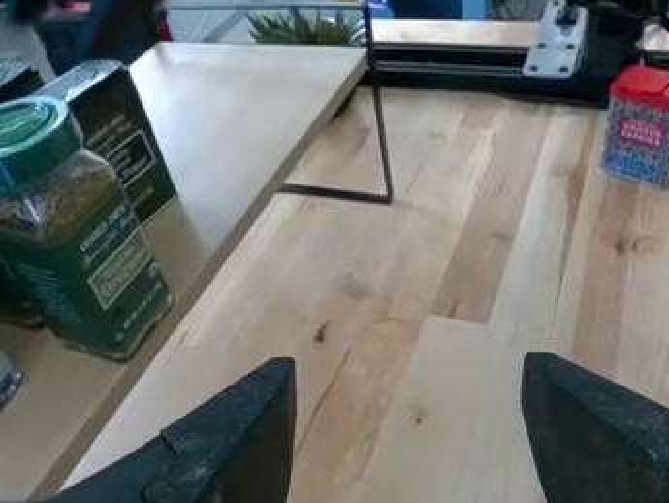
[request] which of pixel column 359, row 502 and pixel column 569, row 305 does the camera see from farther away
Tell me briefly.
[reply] Pixel column 569, row 305 is farther.
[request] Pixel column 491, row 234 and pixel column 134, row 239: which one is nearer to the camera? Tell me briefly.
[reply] Pixel column 134, row 239.
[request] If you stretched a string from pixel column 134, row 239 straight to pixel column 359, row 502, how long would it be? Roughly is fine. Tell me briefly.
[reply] My estimate is 208 millimeters.
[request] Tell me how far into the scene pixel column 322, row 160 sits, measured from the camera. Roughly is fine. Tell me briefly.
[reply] Looks like 649 millimeters.
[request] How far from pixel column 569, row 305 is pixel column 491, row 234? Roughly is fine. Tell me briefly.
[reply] About 98 millimeters, straight-line.
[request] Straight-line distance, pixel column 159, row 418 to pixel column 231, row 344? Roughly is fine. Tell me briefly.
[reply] That's roughly 75 millimeters.
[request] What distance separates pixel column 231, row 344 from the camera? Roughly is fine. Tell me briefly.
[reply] The depth is 477 millimeters.
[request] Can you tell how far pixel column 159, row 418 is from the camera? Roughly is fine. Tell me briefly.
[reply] Roughly 436 millimeters.
